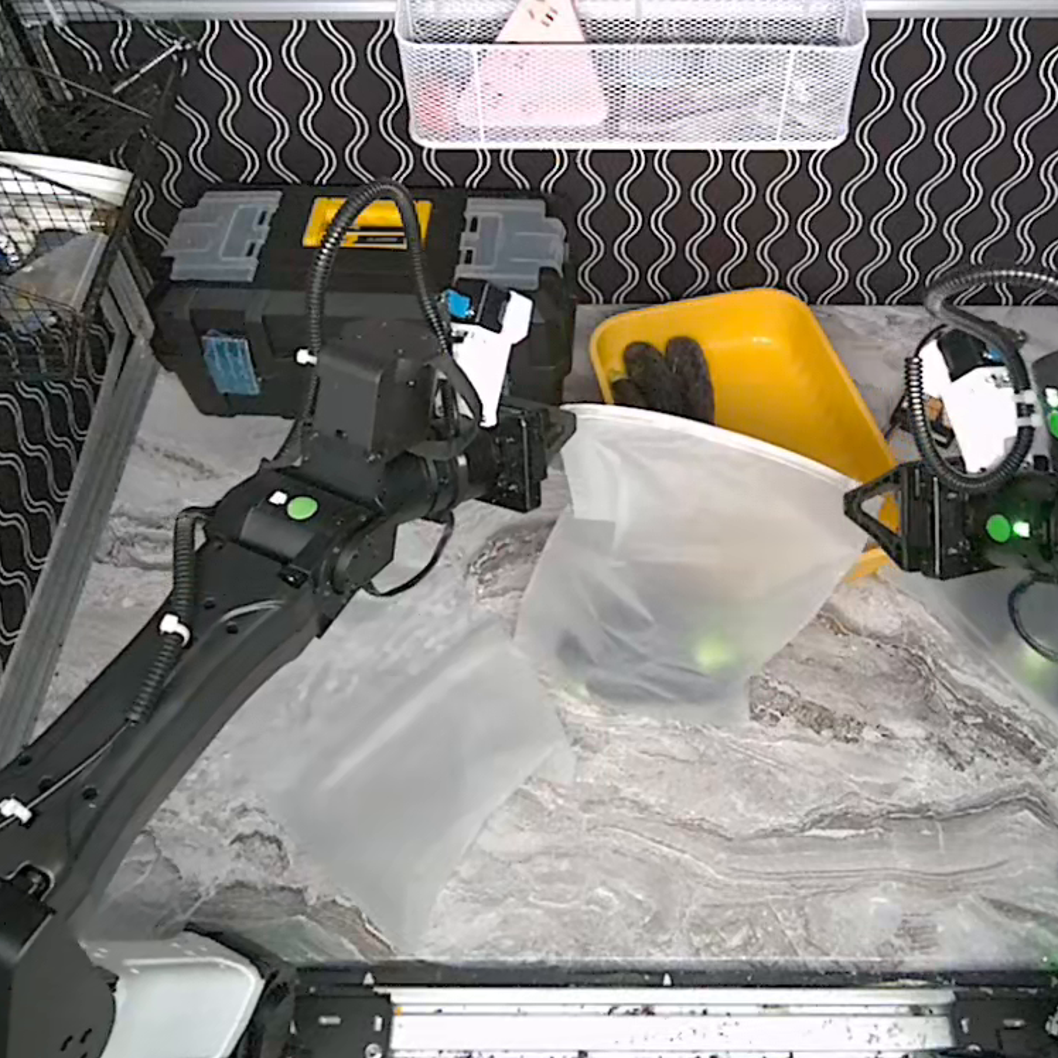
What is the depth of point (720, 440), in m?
0.77
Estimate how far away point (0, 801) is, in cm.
43.1
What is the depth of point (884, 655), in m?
0.96
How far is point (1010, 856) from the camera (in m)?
0.85
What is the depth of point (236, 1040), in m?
0.64
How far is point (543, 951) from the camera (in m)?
0.81
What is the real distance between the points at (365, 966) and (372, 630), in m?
0.28
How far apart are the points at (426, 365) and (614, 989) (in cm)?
51.4
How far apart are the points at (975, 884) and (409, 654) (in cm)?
51.0
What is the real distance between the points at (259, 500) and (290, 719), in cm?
42.9
